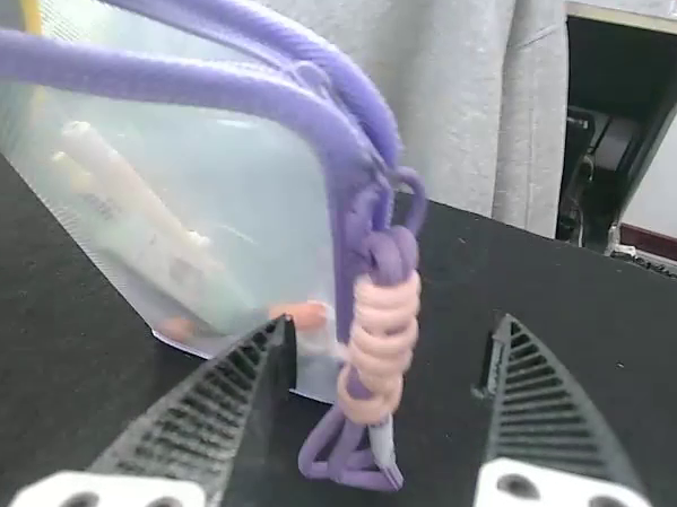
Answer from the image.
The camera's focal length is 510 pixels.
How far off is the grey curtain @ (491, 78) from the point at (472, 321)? Around 28.1 centimeters, point to point.
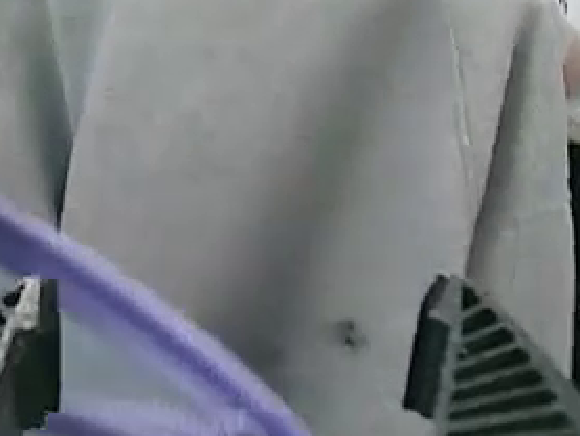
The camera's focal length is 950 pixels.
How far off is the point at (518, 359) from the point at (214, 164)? Around 48.8 centimeters, point to point.
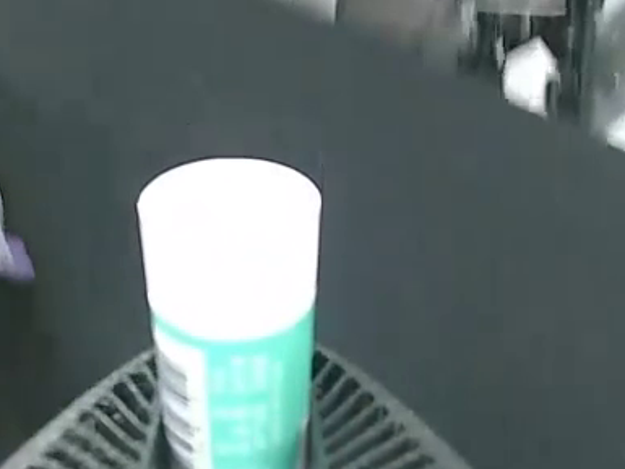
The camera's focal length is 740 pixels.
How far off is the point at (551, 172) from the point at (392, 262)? Around 10.7 centimeters, point to point.
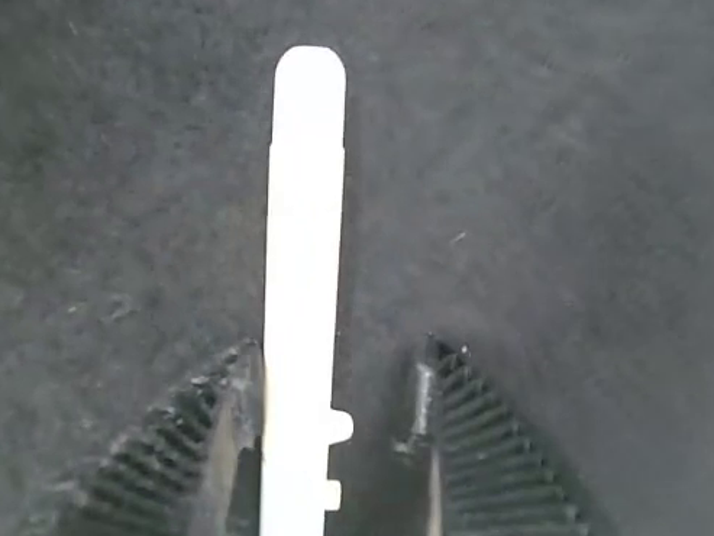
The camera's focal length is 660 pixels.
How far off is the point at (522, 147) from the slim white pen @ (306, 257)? Around 4.5 centimeters, point to point.
